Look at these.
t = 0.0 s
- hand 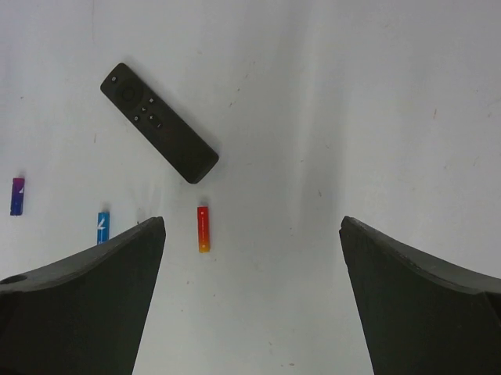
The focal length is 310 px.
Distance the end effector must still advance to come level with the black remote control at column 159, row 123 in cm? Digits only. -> 15.9
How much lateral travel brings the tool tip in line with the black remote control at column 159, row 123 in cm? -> 9.1 to the left
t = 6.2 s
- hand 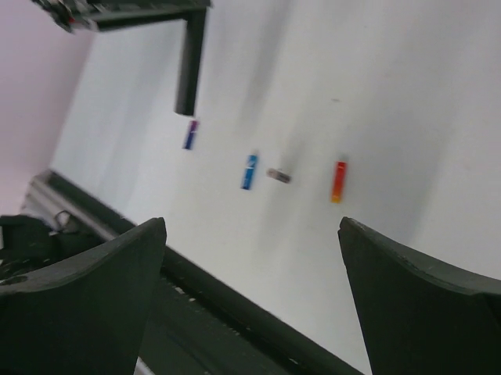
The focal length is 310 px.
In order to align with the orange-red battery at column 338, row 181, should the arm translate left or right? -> right
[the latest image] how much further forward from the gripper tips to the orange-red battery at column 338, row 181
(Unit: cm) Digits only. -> 12.4
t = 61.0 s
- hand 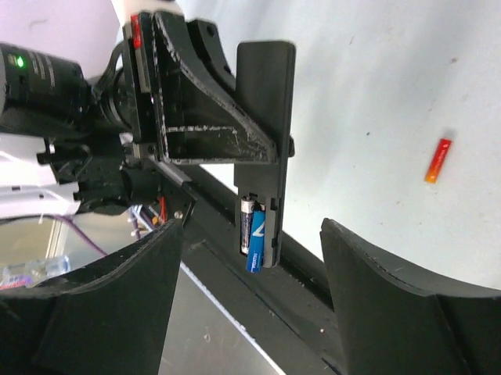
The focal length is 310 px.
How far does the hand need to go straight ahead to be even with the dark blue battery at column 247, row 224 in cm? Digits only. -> 3.6
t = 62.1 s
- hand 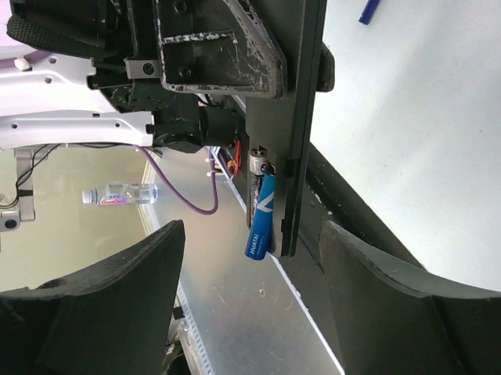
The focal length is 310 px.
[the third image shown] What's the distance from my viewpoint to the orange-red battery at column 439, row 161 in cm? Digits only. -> 28.6
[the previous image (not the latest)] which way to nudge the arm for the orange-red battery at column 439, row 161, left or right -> right
